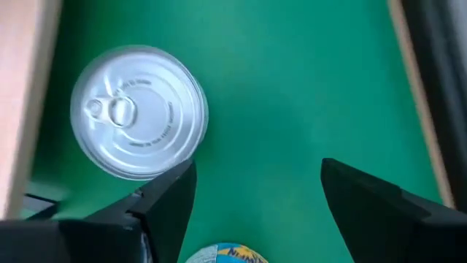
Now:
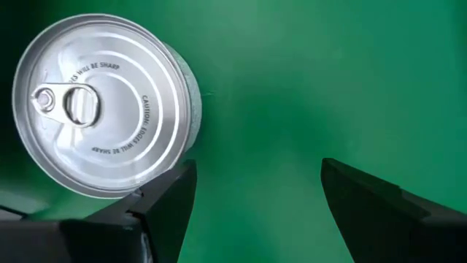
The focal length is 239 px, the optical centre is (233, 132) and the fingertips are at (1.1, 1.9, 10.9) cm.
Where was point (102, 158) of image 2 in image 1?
[137, 150]
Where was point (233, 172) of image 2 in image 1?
[233, 161]
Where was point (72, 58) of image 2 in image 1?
[117, 77]
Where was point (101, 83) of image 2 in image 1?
[138, 95]
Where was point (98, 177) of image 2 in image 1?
[133, 165]
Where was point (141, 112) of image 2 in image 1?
[167, 114]
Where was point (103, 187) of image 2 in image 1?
[135, 172]
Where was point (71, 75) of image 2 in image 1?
[115, 90]
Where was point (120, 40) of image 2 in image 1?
[153, 64]
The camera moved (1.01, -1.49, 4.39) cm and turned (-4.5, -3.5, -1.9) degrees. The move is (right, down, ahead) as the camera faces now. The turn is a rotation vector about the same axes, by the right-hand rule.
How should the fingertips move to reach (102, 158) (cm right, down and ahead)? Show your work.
Same point in image 1: (137, 150)
Lens distortion: small
Without the rotation = (137, 150) rotated by (4.5, 3.5, 1.9) degrees = (154, 128)
Shift in x = 154 - 102 = 52 px
Pixels from centre = 154 - 233 = -79 px
Depth = (focal length * move right - pixels from centre * move ahead) / shift = (239 * 1.01 - (-79) * 4.39) / 52 = (241.39 - (-346.81)) / 52 = 588.2 / 52 = 11.3 cm
Right of the camera = (x - centre x) * depth / focal length = (102 - 233) * 11.3 / 239 = -6.2 cm
Down from the camera = (y - centre y) * depth / focal length = (158 - 132) * 11.3 / 239 = 1.2 cm
Offset = (right, down, depth) - fingertips = (-6.2, 1.2, 11.3) - (1.1, 1.9, 10.9) = (-7.3, -0.7, 0.4) cm
Between the fingers? no
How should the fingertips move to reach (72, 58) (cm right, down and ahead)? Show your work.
Same point in image 1: (117, 77)
Lens distortion: small
Without the rotation = (117, 77) rotated by (4.5, 3.5, 1.9) degrees = (134, 55)
Shift in x = 134 - 72 = 62 px
Pixels from centre = 134 - 233 = -99 px
Depth = (focal length * move right - pixels from centre * move ahead) / shift = (239 * 1.01 - (-99) * 4.39) / 62 = (241.39 - (-434.61)) / 62 = 676 / 62 = 10.9 cm
Right of the camera = (x - centre x) * depth / focal length = (72 - 233) * 10.9 / 239 = -7.3 cm
Down from the camera = (y - centre y) * depth / focal length = (58 - 132) * 10.9 / 239 = -3.4 cm
Offset = (right, down, depth) - fingertips = (-7.3, -3.4, 10.9) - (1.1, 1.9, 10.9) = (-8.4, -5.3, 0.0) cm
Between the fingers? no
